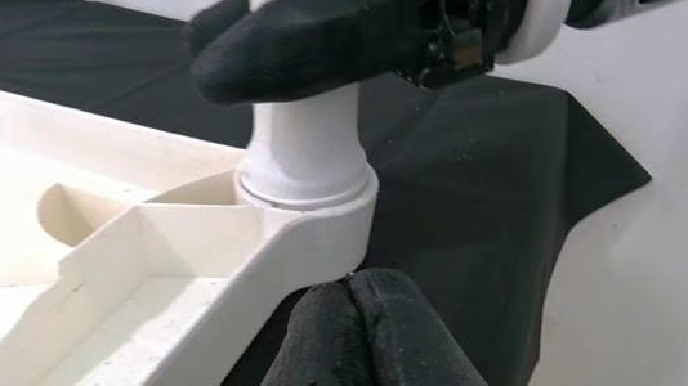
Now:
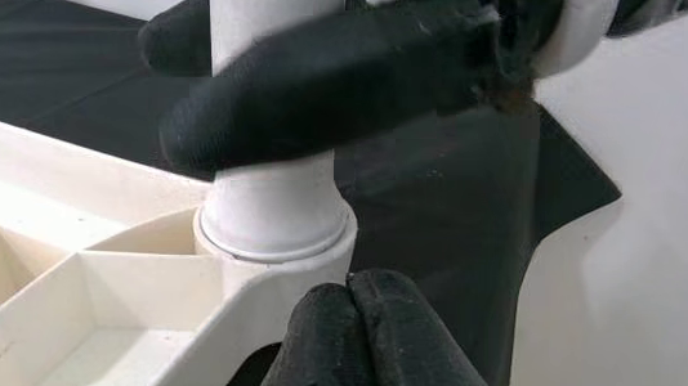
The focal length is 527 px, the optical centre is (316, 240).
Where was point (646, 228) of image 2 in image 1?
[676, 214]
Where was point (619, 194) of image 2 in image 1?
[648, 178]
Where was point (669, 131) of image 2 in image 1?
out of view
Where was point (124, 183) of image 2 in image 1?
[170, 156]
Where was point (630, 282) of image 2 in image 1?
[661, 269]
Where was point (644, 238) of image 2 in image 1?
[675, 225]
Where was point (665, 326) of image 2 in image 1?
out of view
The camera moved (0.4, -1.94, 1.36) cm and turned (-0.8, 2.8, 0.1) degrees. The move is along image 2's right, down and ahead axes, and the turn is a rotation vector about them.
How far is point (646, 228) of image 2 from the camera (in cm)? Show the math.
Match in image 1: (676, 214)
Lens distortion: small
With the camera's turn undone = (676, 214) rotated by (0.8, -2.8, -0.1) degrees = (640, 207)
Shift in y = 207 - 228 = -21 px
Pixels from centre = 207 - 240 = -33 px
Depth = (focal length · move down - pixels from centre · move ahead) / shift = (527 · (-1.94) - (-33) · 1.36) / (-21) = (-1022.38 - (-44.88)) / (-21) = -977.5 / (-21) = 46.5 cm
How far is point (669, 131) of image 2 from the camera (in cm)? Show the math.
Match in image 1: out of view, so can't triangulate
Depth by eye ≈ 41.3 cm
